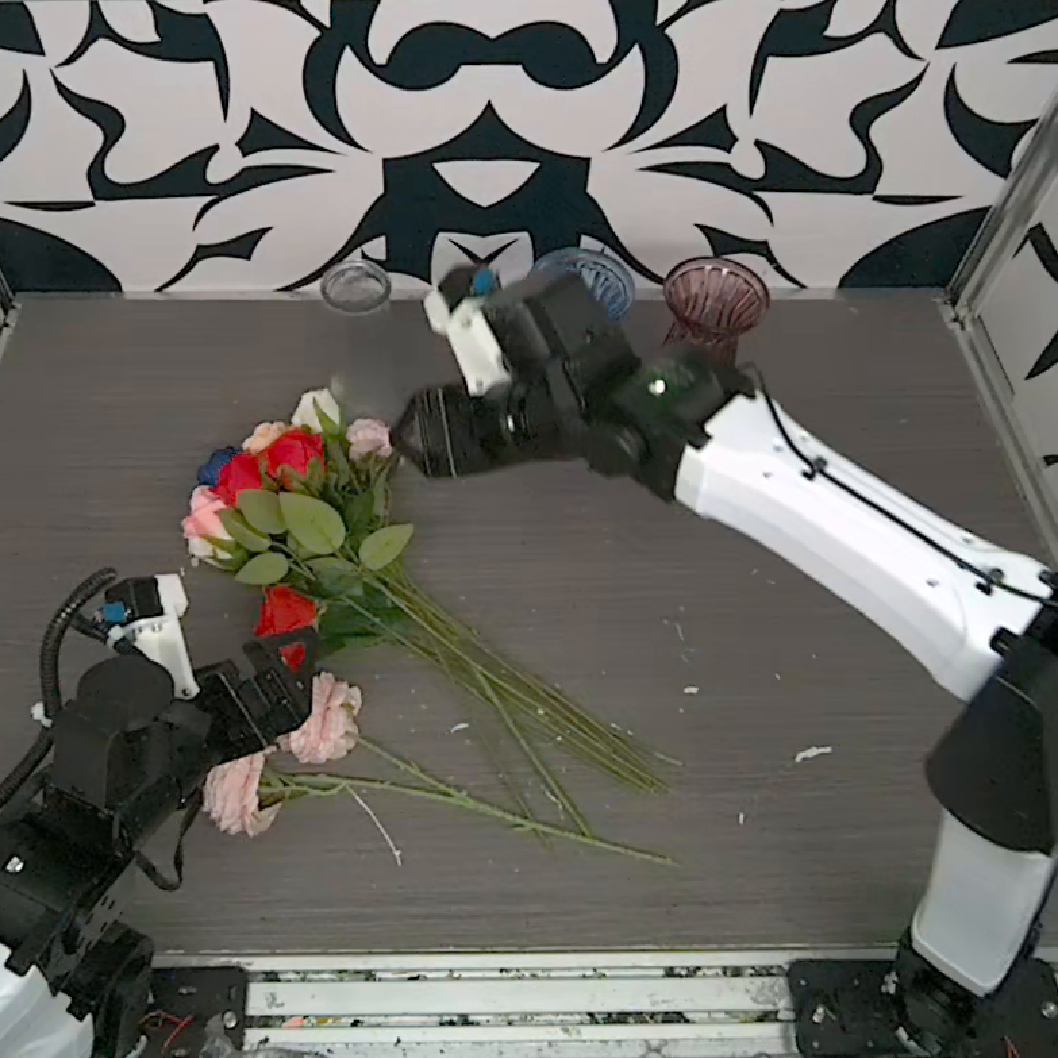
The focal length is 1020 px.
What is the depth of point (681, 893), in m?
0.818
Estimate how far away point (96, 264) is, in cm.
124.7
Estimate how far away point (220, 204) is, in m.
1.196
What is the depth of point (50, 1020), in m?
0.620
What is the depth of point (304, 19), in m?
1.010
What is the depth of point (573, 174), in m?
1.166
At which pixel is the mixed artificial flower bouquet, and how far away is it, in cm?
(403, 696), 91.8 cm
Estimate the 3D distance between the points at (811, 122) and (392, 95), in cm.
45.6
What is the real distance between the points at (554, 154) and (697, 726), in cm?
61.7
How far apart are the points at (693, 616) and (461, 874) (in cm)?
32.0
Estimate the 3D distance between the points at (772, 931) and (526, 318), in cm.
54.3
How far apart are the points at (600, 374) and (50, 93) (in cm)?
74.6
